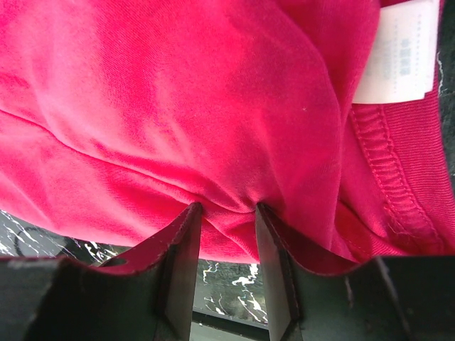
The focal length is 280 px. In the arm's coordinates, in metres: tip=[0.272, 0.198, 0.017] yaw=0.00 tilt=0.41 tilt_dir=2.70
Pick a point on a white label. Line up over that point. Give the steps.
White label: pixel (399, 72)
Spot straight below the gripper: (227, 209)
Offset right in the picture: about 0.056 m
Offset up in the picture: about 0.080 m
Picture right, in the arm's axes = (cos(yaw), sin(yaw)) = (cos(0.00), sin(0.00)) = (1.000, 0.000)
Picture up, in the arm's axes = (-sin(yaw), cos(yaw)) = (0.000, 1.000)
Move = offset right * picture right + offset up * picture up = 0.056 * (1.000, 0.000) + 0.080 * (0.000, 1.000) = (0.056, 0.080) m
New position = tip + move = (0.272, 0.198) + (0.056, 0.080) = (0.328, 0.278) m
Distance to move = sqrt(0.056^2 + 0.080^2) = 0.098 m
Lined up before the move (within 0.02 m)? 0.098 >= 0.02, so no
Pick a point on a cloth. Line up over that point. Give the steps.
Cloth: pixel (146, 108)
Spot straight below the gripper: (227, 209)
Offset right in the picture: about -0.034 m
Offset up in the picture: about 0.057 m
Picture right, in the arm's axes = (cos(yaw), sin(yaw)) = (cos(0.00), sin(0.00)) = (1.000, 0.000)
Picture up, in the arm's axes = (-sin(yaw), cos(yaw)) = (0.000, 1.000)
Move = offset right * picture right + offset up * picture up = -0.034 * (1.000, 0.000) + 0.057 * (0.000, 1.000) = (-0.034, 0.057) m
New position = tip + move = (0.272, 0.198) + (-0.034, 0.057) = (0.238, 0.255) m
Distance to move = sqrt((-0.034)^2 + 0.057^2) = 0.066 m
Lined up before the move (within 0.02 m)? 0.066 >= 0.02, so no
